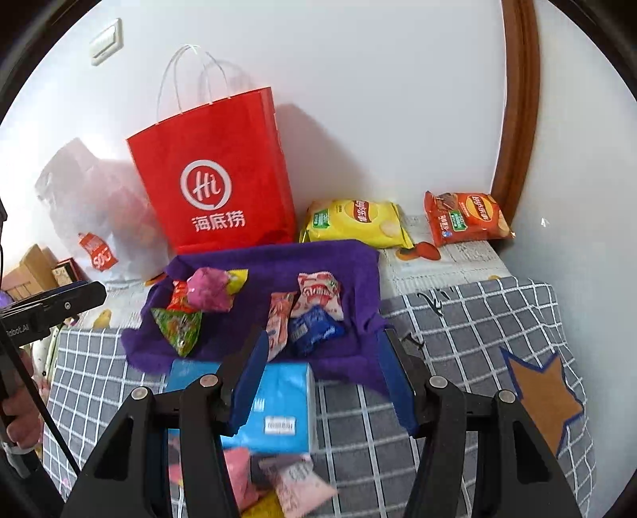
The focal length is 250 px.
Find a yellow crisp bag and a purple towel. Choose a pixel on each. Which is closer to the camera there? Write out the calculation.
Yellow crisp bag: pixel (372, 223), depth: about 41.2 cm
Purple towel: pixel (346, 358), depth: about 24.1 cm
Comparison: 24.1 < 41.2
Answer: purple towel
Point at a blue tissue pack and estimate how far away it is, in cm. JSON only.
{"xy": [282, 419], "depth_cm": 18.0}
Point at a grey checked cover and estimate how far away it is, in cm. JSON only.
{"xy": [366, 456], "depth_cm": 19.3}
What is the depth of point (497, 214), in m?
0.406
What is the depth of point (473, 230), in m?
0.402
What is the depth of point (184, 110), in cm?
31.1
